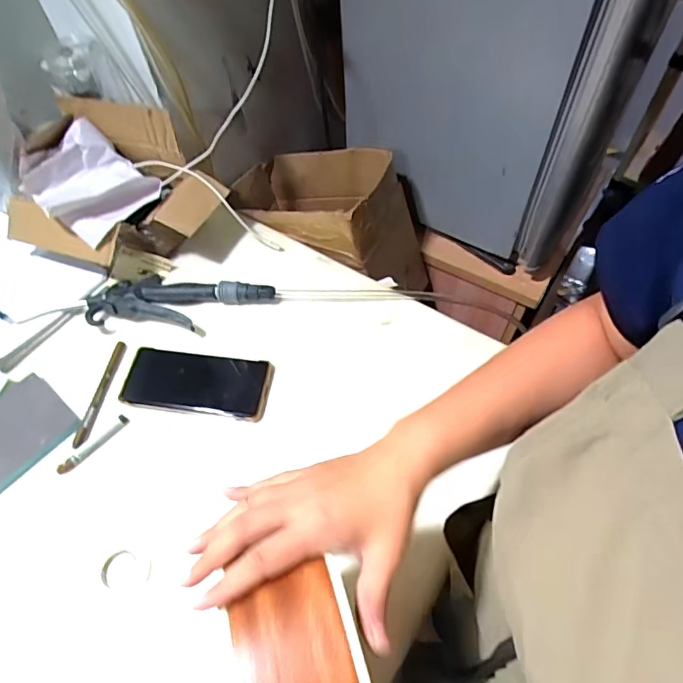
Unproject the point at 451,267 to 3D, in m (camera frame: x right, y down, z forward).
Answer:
(0.192, -0.129, 0.849)

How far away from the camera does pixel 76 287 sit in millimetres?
671

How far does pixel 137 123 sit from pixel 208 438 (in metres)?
0.43

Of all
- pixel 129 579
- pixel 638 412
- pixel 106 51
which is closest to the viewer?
pixel 638 412

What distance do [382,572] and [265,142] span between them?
2.479 feet

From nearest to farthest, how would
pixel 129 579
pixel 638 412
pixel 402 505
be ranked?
pixel 638 412 → pixel 402 505 → pixel 129 579

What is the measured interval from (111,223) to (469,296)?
559 mm

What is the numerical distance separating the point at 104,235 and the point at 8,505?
1.042ft

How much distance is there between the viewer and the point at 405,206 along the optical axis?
0.79 m

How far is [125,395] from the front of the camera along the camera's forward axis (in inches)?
21.66

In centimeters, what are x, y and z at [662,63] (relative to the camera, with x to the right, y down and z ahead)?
(75.4, -65.4, 114.4)

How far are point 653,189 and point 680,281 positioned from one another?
112mm

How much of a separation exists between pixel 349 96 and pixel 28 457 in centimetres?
64.2

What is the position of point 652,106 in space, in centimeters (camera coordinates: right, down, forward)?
(81.9, -61.9, 128.4)

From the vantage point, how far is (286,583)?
0.28 meters

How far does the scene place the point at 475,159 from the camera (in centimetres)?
97.6

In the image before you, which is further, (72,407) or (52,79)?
(52,79)

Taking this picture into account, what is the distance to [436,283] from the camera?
2.850 feet

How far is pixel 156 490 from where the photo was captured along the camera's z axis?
50.2cm

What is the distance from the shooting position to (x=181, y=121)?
0.66m

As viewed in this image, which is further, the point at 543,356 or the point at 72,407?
the point at 72,407

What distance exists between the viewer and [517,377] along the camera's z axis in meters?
0.33
